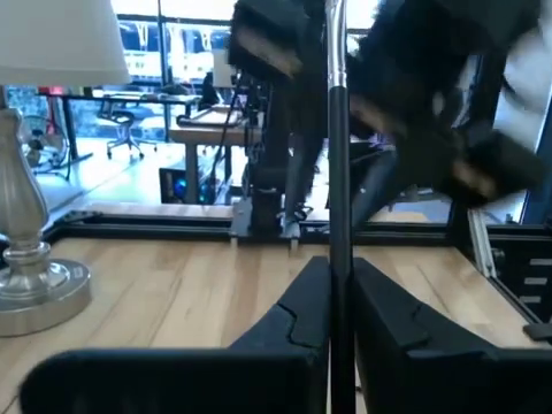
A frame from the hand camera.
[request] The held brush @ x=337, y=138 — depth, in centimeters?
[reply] ~10.7 cm
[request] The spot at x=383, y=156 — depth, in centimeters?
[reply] ~19.4 cm
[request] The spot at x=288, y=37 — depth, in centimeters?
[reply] ~18.2 cm
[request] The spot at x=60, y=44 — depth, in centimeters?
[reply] ~34.3 cm
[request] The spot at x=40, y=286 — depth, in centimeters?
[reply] ~46.4 cm
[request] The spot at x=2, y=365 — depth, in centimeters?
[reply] ~39.7 cm
